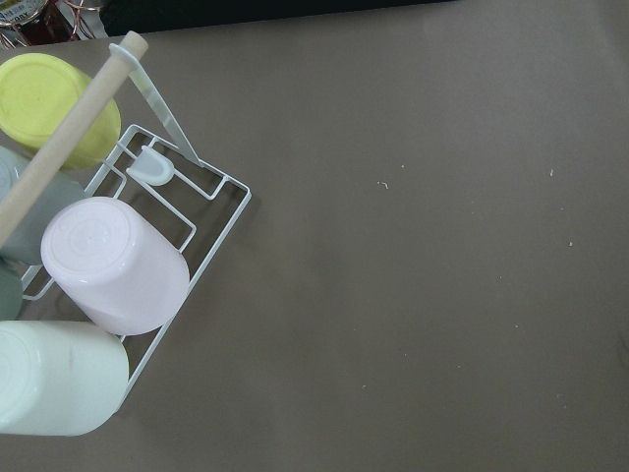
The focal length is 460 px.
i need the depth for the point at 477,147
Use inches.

about 17.8 in

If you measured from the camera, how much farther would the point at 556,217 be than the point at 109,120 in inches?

about 3.9 in

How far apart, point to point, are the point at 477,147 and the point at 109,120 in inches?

about 13.1 in

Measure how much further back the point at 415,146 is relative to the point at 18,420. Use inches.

about 8.3 in

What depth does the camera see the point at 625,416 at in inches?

about 15.8 in

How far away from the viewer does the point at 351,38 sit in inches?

about 18.6 in

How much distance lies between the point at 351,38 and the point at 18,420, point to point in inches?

about 16.9 in

